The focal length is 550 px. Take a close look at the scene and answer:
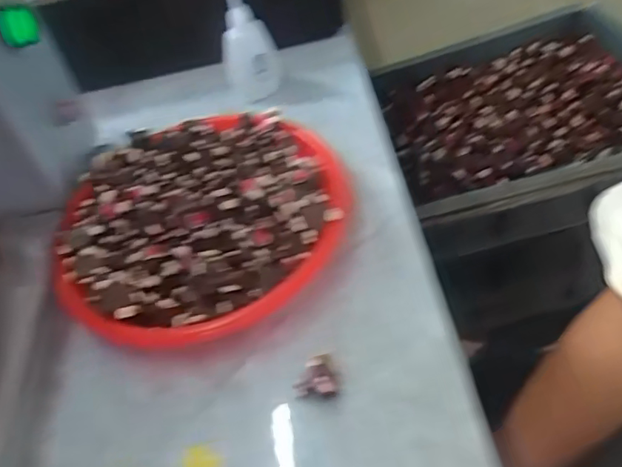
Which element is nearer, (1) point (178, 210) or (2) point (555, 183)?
(1) point (178, 210)

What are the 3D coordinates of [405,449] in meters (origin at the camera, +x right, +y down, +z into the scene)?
(0.045, 0.103, 0.273)

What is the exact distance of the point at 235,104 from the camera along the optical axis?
1.625 ft

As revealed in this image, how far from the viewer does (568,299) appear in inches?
40.32

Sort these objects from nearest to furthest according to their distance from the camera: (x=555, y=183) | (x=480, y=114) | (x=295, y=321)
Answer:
1. (x=295, y=321)
2. (x=555, y=183)
3. (x=480, y=114)

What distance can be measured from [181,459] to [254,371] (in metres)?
0.056

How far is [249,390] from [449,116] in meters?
0.841

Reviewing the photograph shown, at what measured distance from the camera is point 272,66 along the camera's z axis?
477 mm

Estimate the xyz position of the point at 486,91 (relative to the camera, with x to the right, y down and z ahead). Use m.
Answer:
(0.345, -0.280, 1.064)

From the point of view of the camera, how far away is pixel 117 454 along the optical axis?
0.974 feet

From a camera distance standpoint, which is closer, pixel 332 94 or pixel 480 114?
pixel 332 94

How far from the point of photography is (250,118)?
16.08 inches

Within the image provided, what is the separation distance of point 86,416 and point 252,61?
0.981 feet

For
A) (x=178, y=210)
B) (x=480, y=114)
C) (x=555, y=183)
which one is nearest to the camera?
(x=178, y=210)

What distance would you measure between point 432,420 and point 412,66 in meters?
0.917

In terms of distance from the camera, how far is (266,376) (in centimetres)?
30.4

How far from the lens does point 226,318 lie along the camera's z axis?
1.003ft

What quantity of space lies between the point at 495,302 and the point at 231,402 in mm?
763

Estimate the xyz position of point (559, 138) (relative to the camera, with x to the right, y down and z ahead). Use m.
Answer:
(0.441, -0.168, 0.964)

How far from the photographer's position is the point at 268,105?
1.607 feet

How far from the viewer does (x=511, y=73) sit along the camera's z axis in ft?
3.539

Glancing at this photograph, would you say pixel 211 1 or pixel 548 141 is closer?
pixel 211 1

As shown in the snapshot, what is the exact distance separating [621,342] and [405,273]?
0.181 meters
